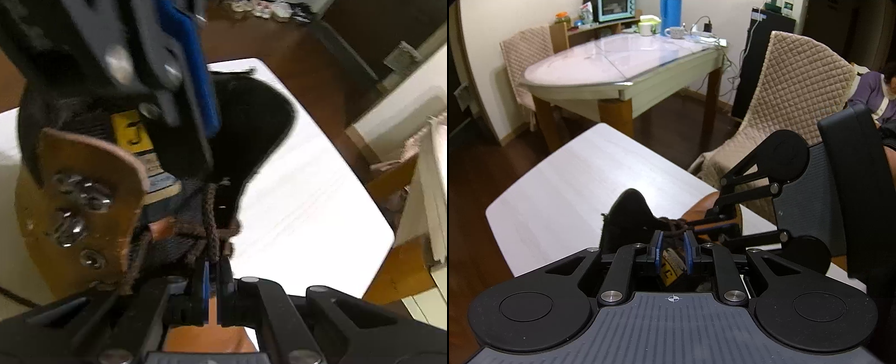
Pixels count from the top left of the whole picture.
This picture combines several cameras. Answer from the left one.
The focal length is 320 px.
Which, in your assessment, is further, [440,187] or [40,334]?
[440,187]

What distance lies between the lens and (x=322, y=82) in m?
2.331

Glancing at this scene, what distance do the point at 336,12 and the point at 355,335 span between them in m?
3.800

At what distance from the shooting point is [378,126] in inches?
76.81

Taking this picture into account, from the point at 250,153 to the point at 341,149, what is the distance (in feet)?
6.337

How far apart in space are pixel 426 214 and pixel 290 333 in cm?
69.0

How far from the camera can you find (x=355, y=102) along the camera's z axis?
8.113 ft

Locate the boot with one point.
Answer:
[88,200]

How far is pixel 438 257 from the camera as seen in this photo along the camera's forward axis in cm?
51.4

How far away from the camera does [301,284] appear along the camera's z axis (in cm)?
37.0

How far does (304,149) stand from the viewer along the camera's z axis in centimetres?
50.4

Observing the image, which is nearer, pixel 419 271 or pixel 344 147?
pixel 419 271

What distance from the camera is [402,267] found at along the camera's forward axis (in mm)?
588

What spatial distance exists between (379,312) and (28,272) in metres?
0.254

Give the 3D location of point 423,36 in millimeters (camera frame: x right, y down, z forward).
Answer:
(2066, -1494, 2599)

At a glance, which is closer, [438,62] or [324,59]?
[438,62]

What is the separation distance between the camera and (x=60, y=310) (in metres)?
0.071

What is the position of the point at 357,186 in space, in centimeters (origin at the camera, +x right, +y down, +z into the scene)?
(23.7, 0.7, 53.5)

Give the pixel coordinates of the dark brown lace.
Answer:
(211,217)
